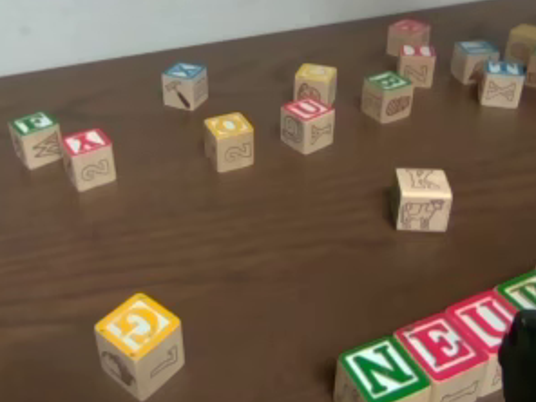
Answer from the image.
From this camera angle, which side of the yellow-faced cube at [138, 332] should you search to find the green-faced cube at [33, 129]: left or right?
Left.

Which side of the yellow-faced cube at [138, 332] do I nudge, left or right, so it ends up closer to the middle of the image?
Left.

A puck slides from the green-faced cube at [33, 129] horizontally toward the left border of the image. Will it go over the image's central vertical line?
No.

